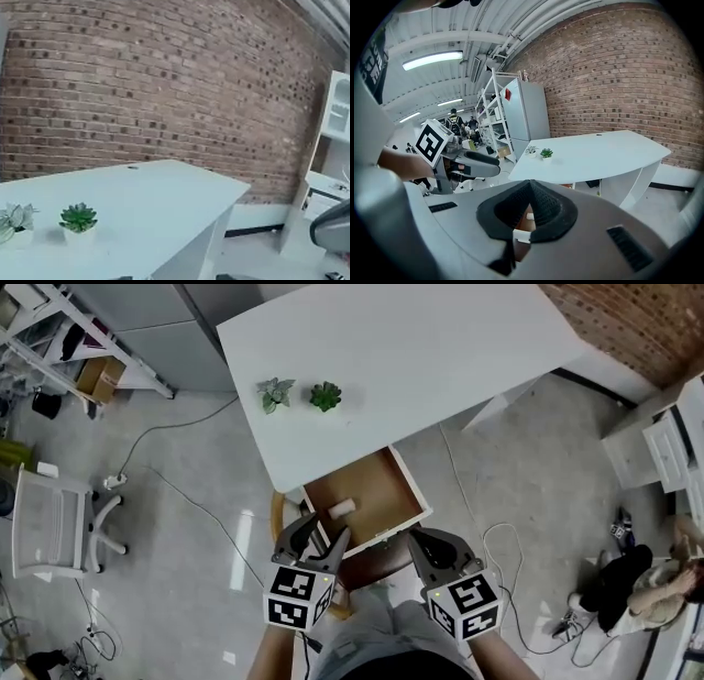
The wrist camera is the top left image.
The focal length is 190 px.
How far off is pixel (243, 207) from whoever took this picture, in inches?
Approximately 71.0 in.
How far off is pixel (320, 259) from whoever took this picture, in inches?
Approximately 53.8 in.
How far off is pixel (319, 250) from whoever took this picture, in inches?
Approximately 54.1 in.
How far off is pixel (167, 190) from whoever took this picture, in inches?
Approximately 29.9 in.
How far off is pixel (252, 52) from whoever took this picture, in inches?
Approximately 61.5 in.
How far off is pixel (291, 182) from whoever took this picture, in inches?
Approximately 81.9 in.
